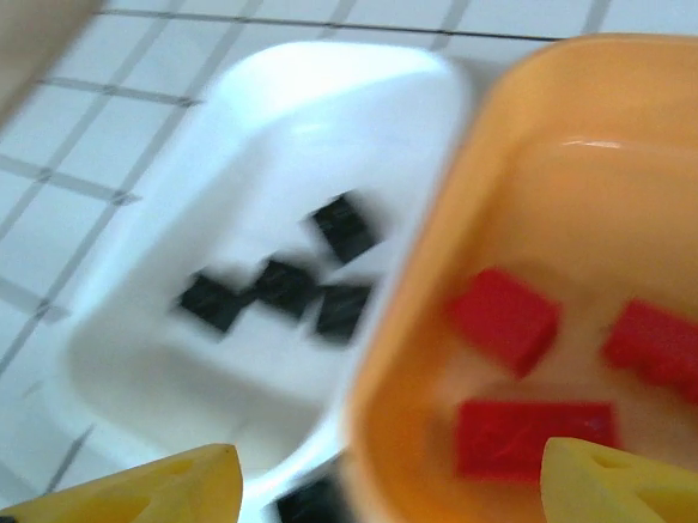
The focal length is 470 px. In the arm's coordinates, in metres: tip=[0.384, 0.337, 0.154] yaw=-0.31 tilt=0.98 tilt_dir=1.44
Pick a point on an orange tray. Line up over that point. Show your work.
Orange tray: pixel (618, 156)
Going straight down, the gripper lands at: (466, 507)
Error right in the picture ≈ 0.102 m
Error up in the picture ≈ 0.173 m
Picture right, in the arm's axes = (cos(yaw), sin(yaw)) = (cos(-0.31), sin(-0.31)) = (0.952, -0.305)
Picture up, in the arm's axes = (-sin(yaw), cos(yaw)) = (0.305, 0.952)
Move = error right × picture right + error up × picture up = 0.102 × (0.952, -0.305) + 0.173 × (0.305, 0.952) = (0.150, 0.134) m
Goal = tip + move = (0.384, 0.337) + (0.150, 0.134) = (0.534, 0.471) m
Distance to move = √(0.150² + 0.134²) = 0.201 m
Lined up to begin with (within 0.02 m)? 0.201 ≥ 0.02, so no
